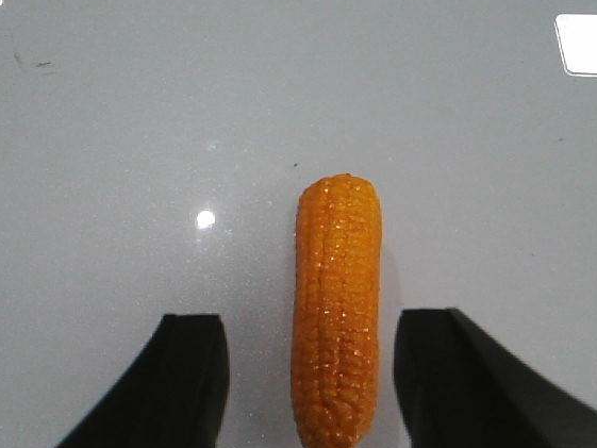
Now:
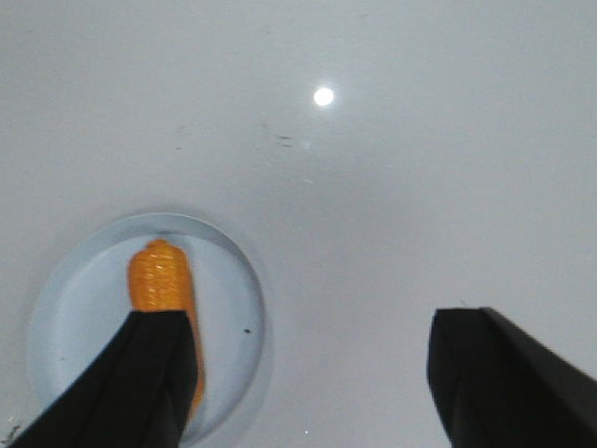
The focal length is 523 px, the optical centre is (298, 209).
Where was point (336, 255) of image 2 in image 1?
[130, 160]
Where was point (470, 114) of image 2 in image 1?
[255, 4]
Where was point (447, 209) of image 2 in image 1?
[251, 85]
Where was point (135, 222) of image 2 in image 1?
out of view
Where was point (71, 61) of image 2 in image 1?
out of view
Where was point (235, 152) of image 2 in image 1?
out of view
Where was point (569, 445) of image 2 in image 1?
on the gripper
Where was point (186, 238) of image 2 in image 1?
out of view
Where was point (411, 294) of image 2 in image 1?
[229, 174]
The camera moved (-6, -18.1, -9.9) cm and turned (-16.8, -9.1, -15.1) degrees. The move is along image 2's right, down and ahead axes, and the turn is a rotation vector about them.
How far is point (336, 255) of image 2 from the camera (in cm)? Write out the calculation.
Match in image 1: (130, 160)
Lens distortion: small
With the camera's turn undone = (130, 160) rotated by (16.8, 9.1, 15.1) degrees = (247, -32)
Shift in y = -32 - 255 = -287 px
Pixels from centre = -32 - 209 = -241 px
Depth = (focal length * move down - pixels from centre * move ahead) / shift = (523 * (-18.1) - (-241) * (-9.9)) / (-287) = (-9466.3 - 2385.9) / (-287) = -11852.2 / (-287) = 41.3 cm
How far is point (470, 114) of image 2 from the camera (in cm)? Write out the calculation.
Match in image 1: (255, 4)
Lens distortion: small
With the camera's turn undone = (255, 4) rotated by (16.8, 9.1, 15.1) degrees = (426, -197)
Shift in y = -197 - 114 = -311 px
Pixels from centre = -197 - 209 = -406 px
Depth = (focal length * move down - pixels from centre * move ahead) / shift = (523 * (-18.1) - (-406) * (-9.9)) / (-311) = (-9466.3 - 4019.4) / (-311) = -13485.7 / (-311) = 43.4 cm
